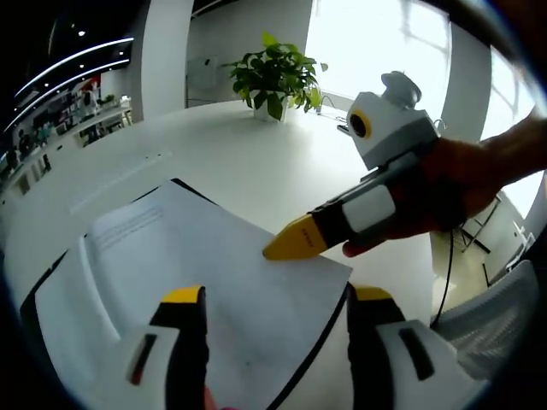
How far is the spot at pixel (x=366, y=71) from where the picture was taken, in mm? Maybe 1461 millimeters.
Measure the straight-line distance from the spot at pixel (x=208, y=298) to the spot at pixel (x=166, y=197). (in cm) About 17.5 centimeters, straight-line.
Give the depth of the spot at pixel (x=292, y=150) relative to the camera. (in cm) I'd say 43.5 centimeters.
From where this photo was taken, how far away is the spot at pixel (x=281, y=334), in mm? Somewhere near 118 millimeters.
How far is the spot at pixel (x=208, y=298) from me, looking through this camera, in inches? It's 5.3 inches away.
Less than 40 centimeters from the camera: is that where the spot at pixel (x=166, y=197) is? Yes.
